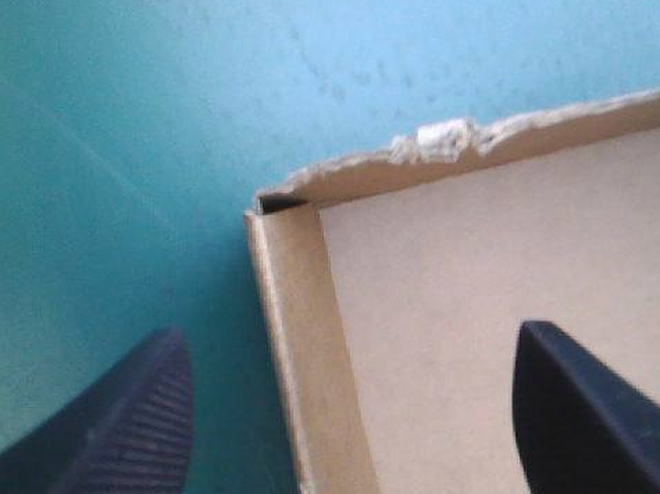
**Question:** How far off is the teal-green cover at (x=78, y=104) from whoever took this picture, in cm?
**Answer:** 25.5 centimeters

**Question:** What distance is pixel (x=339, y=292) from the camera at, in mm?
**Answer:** 268 millimeters

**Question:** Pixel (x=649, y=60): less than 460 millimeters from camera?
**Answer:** yes

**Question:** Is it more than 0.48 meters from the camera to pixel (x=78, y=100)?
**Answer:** no

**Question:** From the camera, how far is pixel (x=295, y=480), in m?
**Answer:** 0.272 meters

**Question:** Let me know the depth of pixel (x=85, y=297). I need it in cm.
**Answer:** 26.0 centimeters

